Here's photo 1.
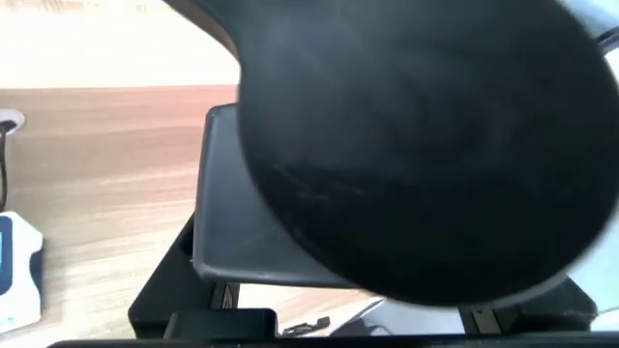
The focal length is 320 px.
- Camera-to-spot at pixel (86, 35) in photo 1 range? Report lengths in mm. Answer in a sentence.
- The depth is 447 mm.
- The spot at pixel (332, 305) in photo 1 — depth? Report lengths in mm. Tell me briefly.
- 443 mm or so.
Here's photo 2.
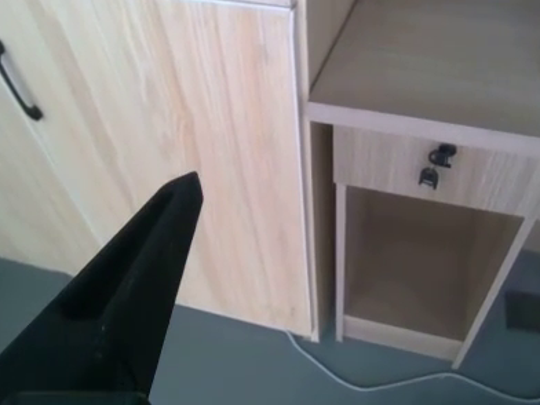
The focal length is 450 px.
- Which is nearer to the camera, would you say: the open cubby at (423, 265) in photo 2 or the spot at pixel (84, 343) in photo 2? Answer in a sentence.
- I'd say the spot at pixel (84, 343) in photo 2.
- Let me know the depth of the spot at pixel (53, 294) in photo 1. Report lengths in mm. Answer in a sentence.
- It's roughly 370 mm from the lens.
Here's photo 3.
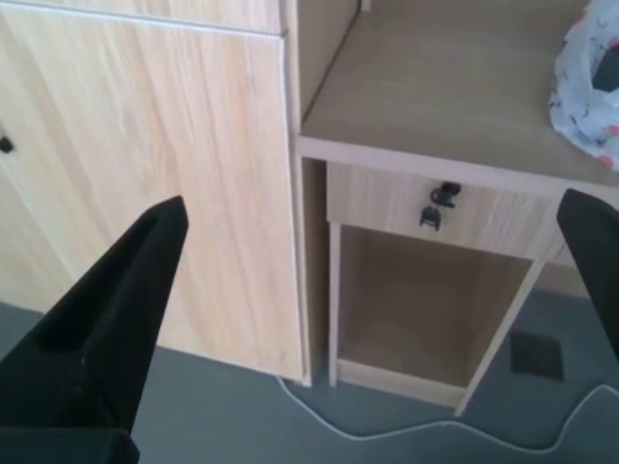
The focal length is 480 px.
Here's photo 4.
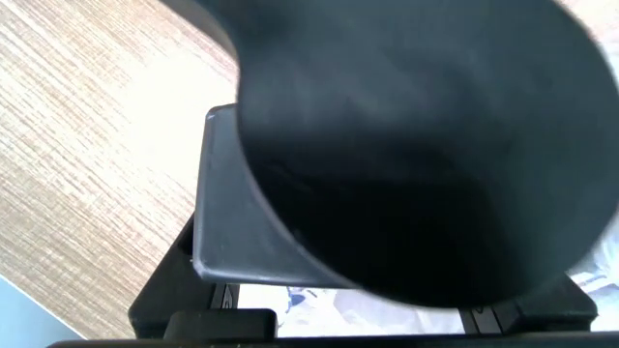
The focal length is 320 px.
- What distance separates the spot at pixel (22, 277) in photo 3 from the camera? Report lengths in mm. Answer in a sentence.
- I'd say 924 mm.
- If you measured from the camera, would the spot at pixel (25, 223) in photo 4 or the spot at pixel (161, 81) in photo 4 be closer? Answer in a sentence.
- I'd say the spot at pixel (25, 223) in photo 4.
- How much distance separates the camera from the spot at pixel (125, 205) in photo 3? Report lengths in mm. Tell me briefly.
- Somewhere near 660 mm.
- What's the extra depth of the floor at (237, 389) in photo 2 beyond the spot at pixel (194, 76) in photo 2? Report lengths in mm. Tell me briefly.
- 417 mm behind.
